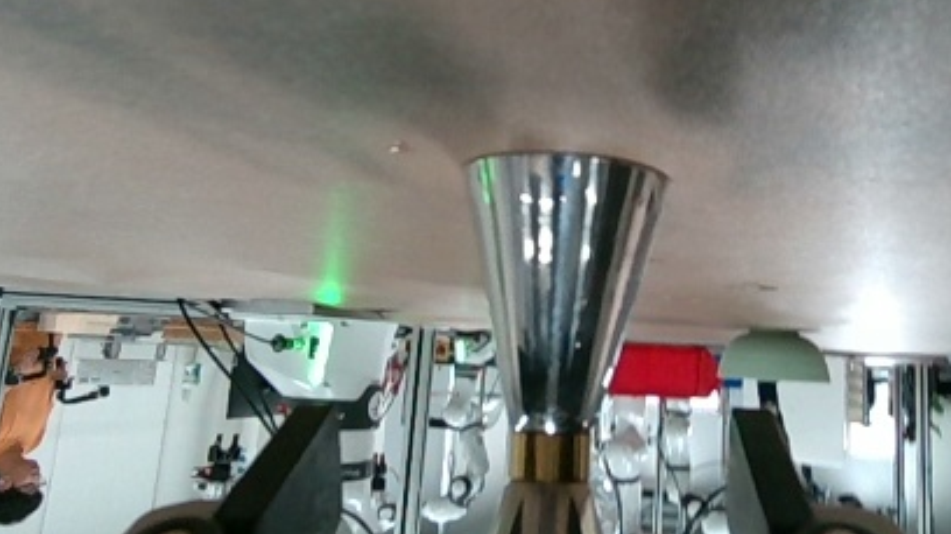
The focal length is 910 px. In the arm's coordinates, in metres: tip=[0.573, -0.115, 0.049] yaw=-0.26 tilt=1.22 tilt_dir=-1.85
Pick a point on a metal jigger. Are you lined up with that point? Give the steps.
Metal jigger: pixel (565, 269)
Going straight down, the gripper lands at: (531, 480)
Error right in the picture ≈ 0.005 m
Error up in the picture ≈ 0.016 m
Picture right, in the arm's axes = (cos(yaw), sin(yaw)) = (cos(-0.26), sin(-0.26)) = (0.966, -0.257)
Picture up, in the arm's axes = (-sin(yaw), cos(yaw)) = (0.257, 0.966)
Move = error right · picture right + error up · picture up = 0.005 · (0.966, -0.257) + 0.016 · (0.257, 0.966) = (0.009, 0.014) m
New position = tip + move = (0.573, -0.115) + (0.009, 0.014) = (0.582, -0.101) m
Distance to move = √(0.009² + 0.014²) = 0.017 m
Lined up (within 0.02 m)? 0.017 < 0.02, so yes
